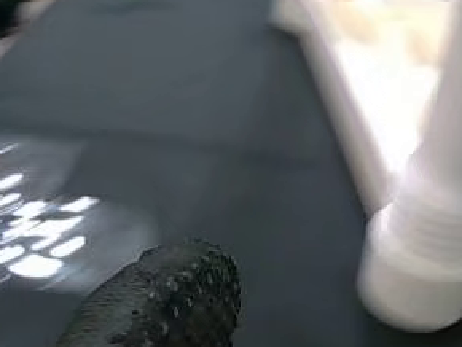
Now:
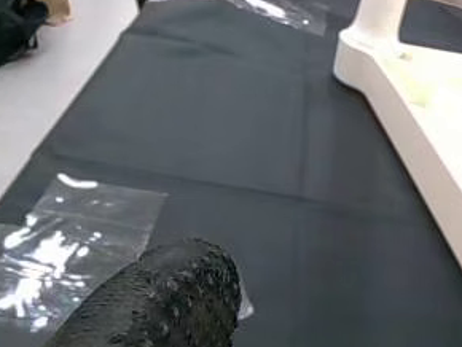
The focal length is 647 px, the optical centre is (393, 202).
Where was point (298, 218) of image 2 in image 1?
[211, 161]
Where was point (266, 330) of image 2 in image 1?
hidden
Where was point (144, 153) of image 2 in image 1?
[62, 107]
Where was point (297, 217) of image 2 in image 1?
[209, 159]
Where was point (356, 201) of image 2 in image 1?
[273, 142]
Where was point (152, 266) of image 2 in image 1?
on the gripper
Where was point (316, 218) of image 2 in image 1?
[229, 160]
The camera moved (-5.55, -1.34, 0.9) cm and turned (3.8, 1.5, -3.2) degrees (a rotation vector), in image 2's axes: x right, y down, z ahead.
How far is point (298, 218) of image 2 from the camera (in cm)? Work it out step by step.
In image 1: (211, 161)
Lens distortion: small
With the camera's turn undone = (211, 161) rotated by (-3.8, -1.5, 3.2) degrees = (194, 193)
Shift in x = 194 - 298 = -104 px
Pixels from centre = 194 - 393 = -199 px
Depth = (focal length * move right - pixels from centre * move ahead) / shift = (647 * (-5.55) - (-199) * 0.9) / (-104) = (-3590.85 - (-179.1)) / (-104) = -3411.75 / (-104) = 32.8 cm
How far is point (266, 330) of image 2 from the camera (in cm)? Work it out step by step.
In image 1: hidden, so can't triangulate
Depth by eye ~ 25.4 cm
